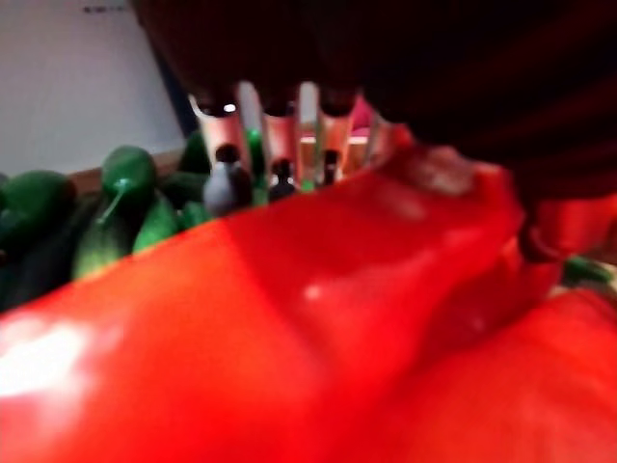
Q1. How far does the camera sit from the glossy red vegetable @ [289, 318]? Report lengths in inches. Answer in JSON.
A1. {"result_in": 2.0}

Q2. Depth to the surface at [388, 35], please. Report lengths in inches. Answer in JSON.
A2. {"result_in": 1.8}

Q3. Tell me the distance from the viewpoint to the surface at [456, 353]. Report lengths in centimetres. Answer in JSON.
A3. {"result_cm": 6.6}

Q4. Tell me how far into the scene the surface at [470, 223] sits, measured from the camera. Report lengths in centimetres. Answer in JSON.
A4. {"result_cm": 6.0}

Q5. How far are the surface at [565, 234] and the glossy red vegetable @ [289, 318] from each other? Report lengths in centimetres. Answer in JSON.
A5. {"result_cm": 6.5}

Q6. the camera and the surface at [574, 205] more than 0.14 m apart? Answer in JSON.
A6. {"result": false}

